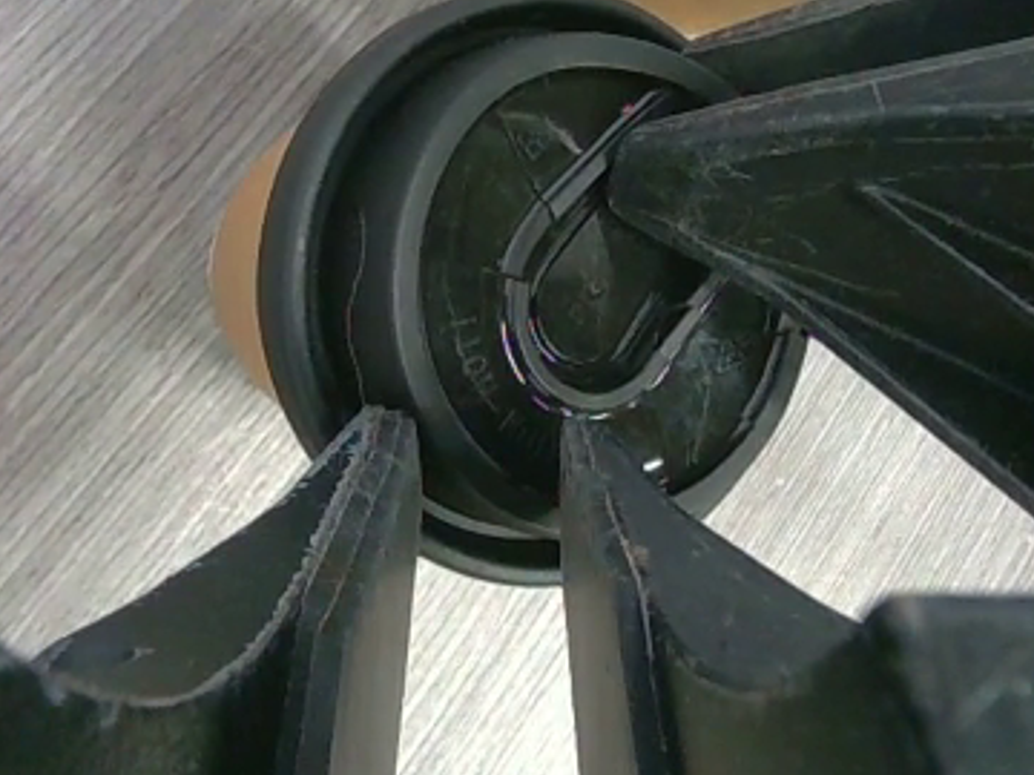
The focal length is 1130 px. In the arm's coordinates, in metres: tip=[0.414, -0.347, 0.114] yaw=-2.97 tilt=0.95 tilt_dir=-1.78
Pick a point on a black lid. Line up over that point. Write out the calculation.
Black lid: pixel (420, 239)
Spot straight below the gripper: (479, 436)
Gap right in the image ≈ -0.010 m
Gap up in the image ≈ 0.026 m
Image right, in the arm's axes = (cos(yaw), sin(yaw)) = (cos(-2.97), sin(-2.97)) = (-0.985, -0.171)
Image up, in the arm's axes = (-sin(yaw), cos(yaw)) = (0.171, -0.985)
Move = gap right × image right + gap up × image up = -0.010 × (-0.985, -0.171) + 0.026 × (0.171, -0.985) = (0.014, -0.024) m
Goal = tip + move = (0.414, -0.347) + (0.014, -0.024) = (0.428, -0.371) m
Length of the move = √(0.014² + (-0.024)²) = 0.028 m
Lined up to begin with (within 0.02 m)? 0.028 ≥ 0.02, so no
